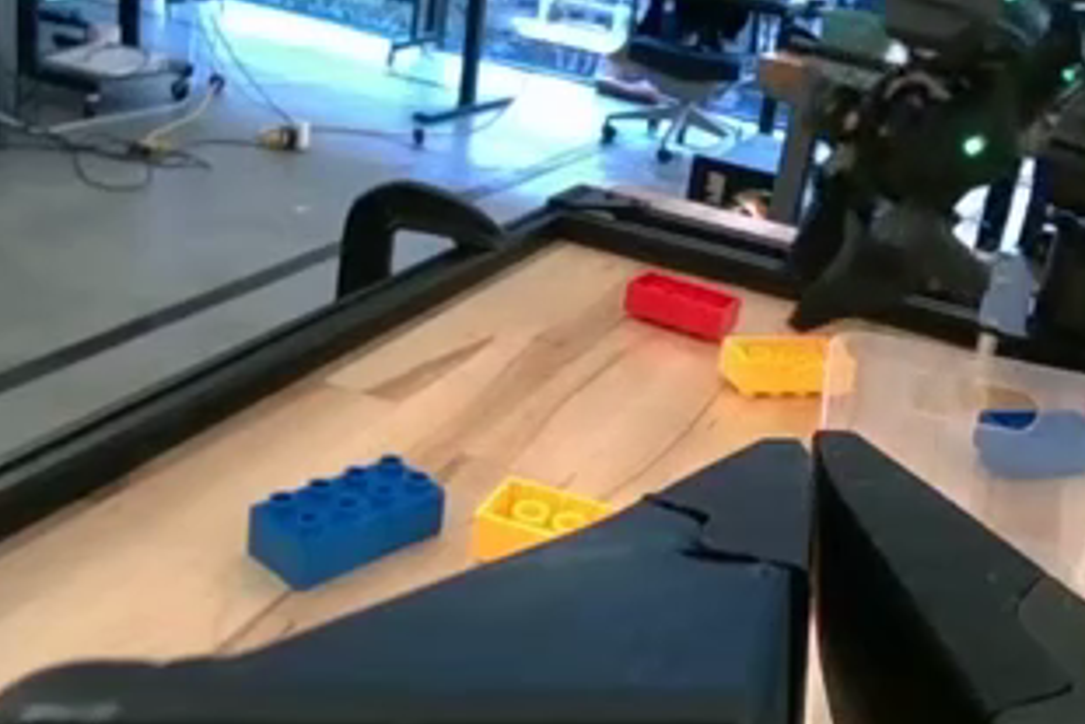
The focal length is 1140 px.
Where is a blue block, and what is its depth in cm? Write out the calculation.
Location: (358, 515)
Opposite edges: (254, 556), (432, 483)
Span in the image = √((432 - 254)² + (556 - 483)²) = 192 px
Real span ≈ 6.8 cm
Distance = focal length · real span / span in the image = 1140 · 6.8 / 192 = 40.4 cm
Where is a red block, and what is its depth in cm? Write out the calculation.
Location: (670, 299)
Opposite edges: (626, 289), (734, 321)
Span in the image = √((734 - 626)² + (321 - 289)²) = 113 px
Real span ≈ 7.1 cm
Distance = focal length · real span / span in the image = 1140 · 7.1 / 113 = 71.6 cm
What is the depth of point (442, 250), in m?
0.742
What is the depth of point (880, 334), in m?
0.756
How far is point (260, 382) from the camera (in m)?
0.521
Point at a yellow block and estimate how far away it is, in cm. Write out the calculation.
Location: (771, 365)
Opposite edges: (722, 367), (824, 367)
Span in the image = 824 - 722 = 102 px
Real span ≈ 5.8 cm
Distance = focal length · real span / span in the image = 1140 · 5.8 / 102 = 64.8 cm
